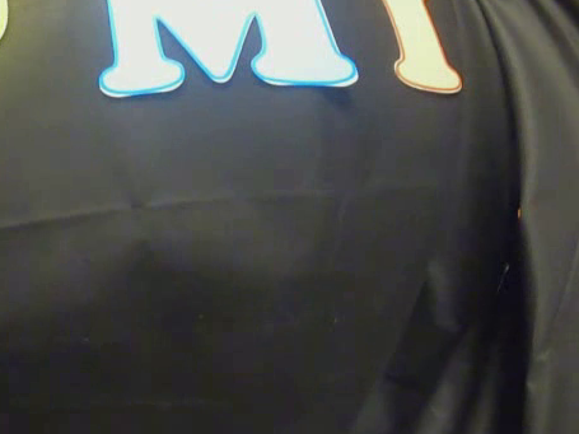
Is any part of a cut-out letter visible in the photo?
Yes, near the top.

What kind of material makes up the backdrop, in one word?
Fabric

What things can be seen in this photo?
Parts of white cut-out letters with coloured outlines and a dark, creased sheet of fabric.

Given the black cloth wall at (111, 264) and the point at (360, 406), return the one closer to the camera.
The black cloth wall at (111, 264)

how far apart the black cloth wall at (111, 264) and the point at (267, 52)
425 millimetres

Tell me the distance from the viewpoint to the point at (289, 154).
612 millimetres

